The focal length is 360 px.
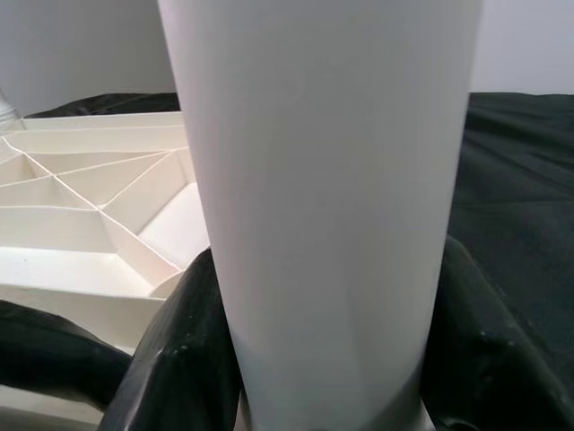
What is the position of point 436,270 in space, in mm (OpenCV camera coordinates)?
(24, 10, 57)

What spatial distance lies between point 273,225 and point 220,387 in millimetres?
29

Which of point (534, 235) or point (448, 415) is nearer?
point (448, 415)

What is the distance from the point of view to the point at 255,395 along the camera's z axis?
0.065 meters

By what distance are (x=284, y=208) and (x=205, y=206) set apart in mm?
13

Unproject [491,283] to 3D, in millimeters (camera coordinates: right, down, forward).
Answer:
(35, 12, 61)

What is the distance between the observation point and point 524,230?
0.830 ft

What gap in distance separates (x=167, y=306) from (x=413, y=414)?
0.048 meters

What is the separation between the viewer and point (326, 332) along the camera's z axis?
5.5 centimetres

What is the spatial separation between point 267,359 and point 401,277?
25 millimetres

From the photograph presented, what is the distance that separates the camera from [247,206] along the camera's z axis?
5.2 centimetres

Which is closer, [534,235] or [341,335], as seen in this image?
[341,335]

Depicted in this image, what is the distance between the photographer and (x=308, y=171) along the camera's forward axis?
4.9 centimetres

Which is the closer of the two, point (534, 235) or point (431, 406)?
point (431, 406)

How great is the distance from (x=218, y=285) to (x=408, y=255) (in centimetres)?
3.2

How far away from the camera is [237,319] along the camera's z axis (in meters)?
0.059

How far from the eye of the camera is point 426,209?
0.053 meters

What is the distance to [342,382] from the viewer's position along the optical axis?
58 mm

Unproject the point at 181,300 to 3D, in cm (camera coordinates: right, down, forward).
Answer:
(-1.8, 1.5, 6.1)

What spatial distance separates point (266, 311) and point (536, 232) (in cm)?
26.2

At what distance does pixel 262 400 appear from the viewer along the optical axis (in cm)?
6.4
